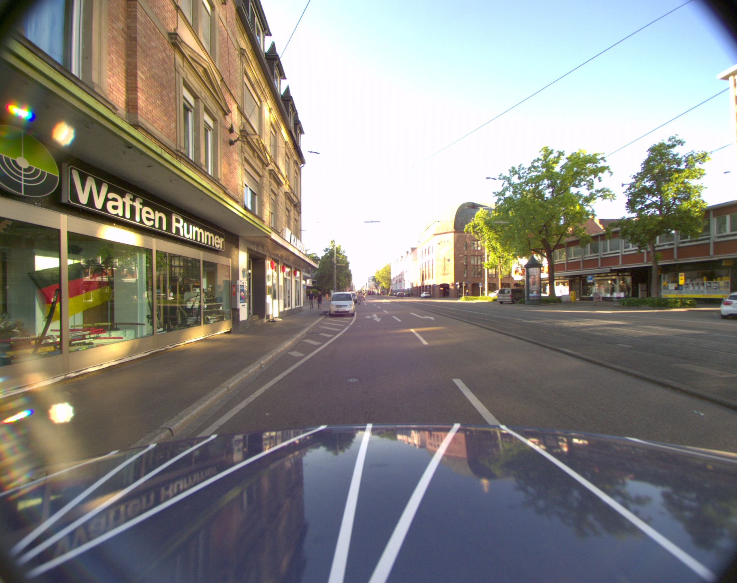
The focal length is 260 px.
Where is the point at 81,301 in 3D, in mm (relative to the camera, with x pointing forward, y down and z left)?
(5102, 133, 5692)

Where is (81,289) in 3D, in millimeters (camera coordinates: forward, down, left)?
(5115, -86, 5702)

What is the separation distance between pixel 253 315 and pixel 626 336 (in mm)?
14690

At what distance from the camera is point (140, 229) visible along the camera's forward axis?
17.3 ft

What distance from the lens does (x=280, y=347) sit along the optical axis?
783cm

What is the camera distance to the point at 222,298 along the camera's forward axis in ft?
30.2

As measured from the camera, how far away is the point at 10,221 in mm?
3397

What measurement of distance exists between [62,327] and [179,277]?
19.3 feet

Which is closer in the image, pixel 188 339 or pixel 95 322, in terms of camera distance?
pixel 95 322

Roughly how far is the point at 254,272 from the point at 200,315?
570 centimetres

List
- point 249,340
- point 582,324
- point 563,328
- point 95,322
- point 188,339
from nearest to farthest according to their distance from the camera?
point 95,322
point 188,339
point 249,340
point 563,328
point 582,324

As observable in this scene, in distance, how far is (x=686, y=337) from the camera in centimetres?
805

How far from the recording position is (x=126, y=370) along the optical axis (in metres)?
5.33

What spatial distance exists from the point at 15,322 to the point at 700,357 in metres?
13.4

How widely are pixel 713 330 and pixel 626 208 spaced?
1692cm

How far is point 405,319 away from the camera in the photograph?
15.2 metres

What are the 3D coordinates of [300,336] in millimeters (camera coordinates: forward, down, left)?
(9714, 1580, 2589)

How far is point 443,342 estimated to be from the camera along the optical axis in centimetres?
809

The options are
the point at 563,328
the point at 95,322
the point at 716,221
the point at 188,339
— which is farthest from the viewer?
the point at 716,221

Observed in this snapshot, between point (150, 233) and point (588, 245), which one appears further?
point (588, 245)

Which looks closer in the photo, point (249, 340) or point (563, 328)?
point (249, 340)

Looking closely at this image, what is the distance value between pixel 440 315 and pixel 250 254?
37.4ft

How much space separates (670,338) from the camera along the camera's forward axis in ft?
25.7
